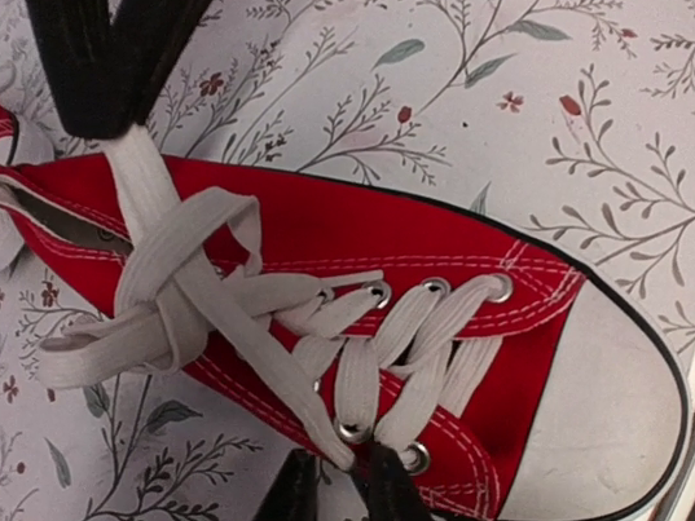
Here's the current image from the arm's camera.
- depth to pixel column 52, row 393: 17.3 centimeters
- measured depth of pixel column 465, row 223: 12.5 centimeters
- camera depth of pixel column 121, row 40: 6.6 centimeters
